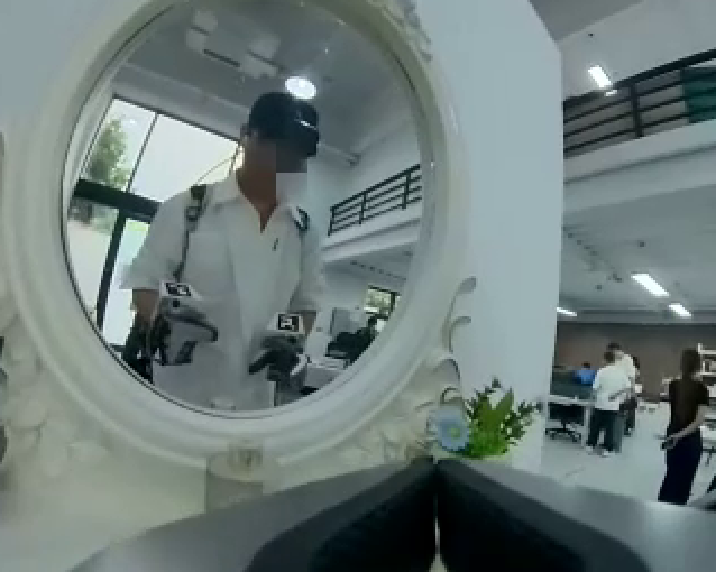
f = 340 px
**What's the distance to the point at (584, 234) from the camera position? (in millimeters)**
3217 millimeters.

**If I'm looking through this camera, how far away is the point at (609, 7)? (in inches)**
104.3 inches.

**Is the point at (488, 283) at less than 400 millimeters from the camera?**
No.

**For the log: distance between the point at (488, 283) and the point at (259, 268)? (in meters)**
0.382 meters.

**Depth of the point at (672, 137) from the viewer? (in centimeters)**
173.8 centimeters.

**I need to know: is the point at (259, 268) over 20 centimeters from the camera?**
Yes.

